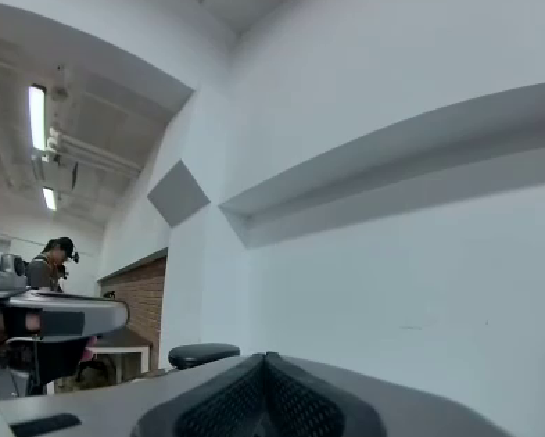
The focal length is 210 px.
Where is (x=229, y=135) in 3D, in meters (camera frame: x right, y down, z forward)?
(-0.185, -0.366, 0.889)

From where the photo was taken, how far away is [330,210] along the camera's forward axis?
0.63 meters

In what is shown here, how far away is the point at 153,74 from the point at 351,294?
1.26 m

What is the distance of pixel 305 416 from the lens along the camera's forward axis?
6.3 centimetres

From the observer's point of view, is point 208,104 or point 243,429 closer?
point 243,429

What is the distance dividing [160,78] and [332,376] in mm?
1261

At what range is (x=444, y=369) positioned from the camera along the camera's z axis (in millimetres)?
308

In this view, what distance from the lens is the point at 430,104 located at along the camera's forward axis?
14.18 inches

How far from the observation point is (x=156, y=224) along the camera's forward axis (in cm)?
138.9

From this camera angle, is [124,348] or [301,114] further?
[124,348]

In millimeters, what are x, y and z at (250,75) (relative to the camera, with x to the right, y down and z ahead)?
(-107, -720, 966)

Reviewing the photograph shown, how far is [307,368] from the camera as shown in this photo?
0.280 ft

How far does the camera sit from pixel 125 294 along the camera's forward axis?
204.8 centimetres

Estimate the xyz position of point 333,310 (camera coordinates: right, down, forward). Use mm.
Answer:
(171, 251, 531)

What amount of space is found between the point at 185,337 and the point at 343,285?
22.72 inches

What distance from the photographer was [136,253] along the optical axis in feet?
5.19

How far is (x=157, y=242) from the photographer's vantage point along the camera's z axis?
1260mm

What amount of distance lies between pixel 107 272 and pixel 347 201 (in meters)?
3.57

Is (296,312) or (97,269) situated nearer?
(296,312)

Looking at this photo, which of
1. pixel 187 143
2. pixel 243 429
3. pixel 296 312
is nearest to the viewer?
pixel 243 429

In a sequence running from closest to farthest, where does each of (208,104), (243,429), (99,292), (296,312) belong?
(243,429), (296,312), (208,104), (99,292)

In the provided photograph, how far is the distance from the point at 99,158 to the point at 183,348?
3.19 meters

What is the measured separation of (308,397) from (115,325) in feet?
0.49
